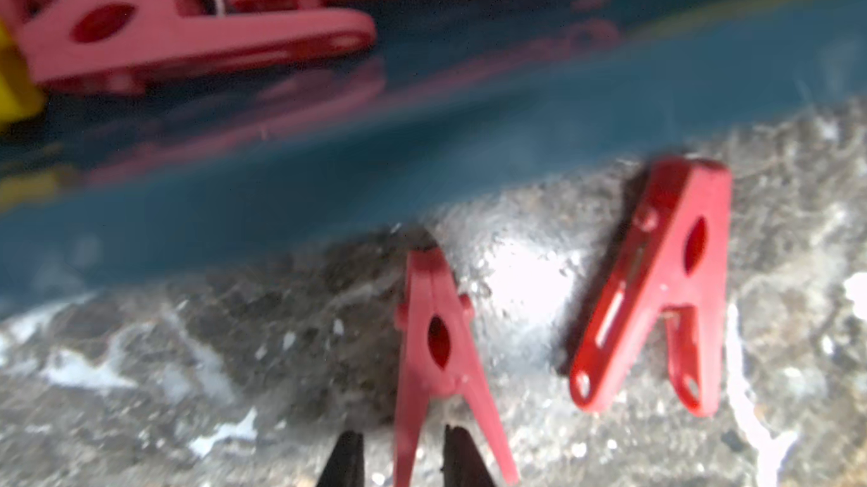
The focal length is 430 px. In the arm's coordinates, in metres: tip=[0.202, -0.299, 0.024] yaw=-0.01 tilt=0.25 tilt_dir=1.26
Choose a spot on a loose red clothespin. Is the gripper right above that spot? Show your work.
Loose red clothespin: at (435, 363)
Where the gripper would land: (397, 446)
Gap right in the image ≈ 0.008 m
Gap up in the image ≈ 0.021 m
Image right, in the arm's axes = (cos(yaw), sin(yaw)) = (cos(-0.01), sin(-0.01)) = (1.000, -0.010)
Image up, in the arm's axes = (-sin(yaw), cos(yaw)) = (0.010, 1.000)
Move = gap right × image right + gap up × image up = 0.008 × (1.000, -0.010) + 0.021 × (0.010, 1.000) = (0.008, 0.021) m
Target = tip + move = (0.202, -0.299) + (0.008, 0.021) = (0.210, -0.278) m
Length of the move = √(0.008² + 0.021²) = 0.022 m
Lined up (within 0.02 m)? 0.022 ≥ 0.02, so no
